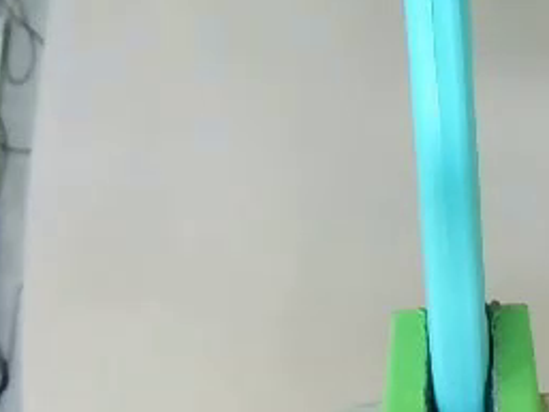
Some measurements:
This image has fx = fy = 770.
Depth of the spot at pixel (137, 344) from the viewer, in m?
about 0.525 m

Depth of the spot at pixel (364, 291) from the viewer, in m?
about 0.429 m

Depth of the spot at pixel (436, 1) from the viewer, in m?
about 0.119 m

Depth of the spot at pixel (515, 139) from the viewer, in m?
about 0.381 m

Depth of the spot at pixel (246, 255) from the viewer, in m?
about 0.474 m

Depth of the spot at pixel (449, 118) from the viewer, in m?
about 0.120 m

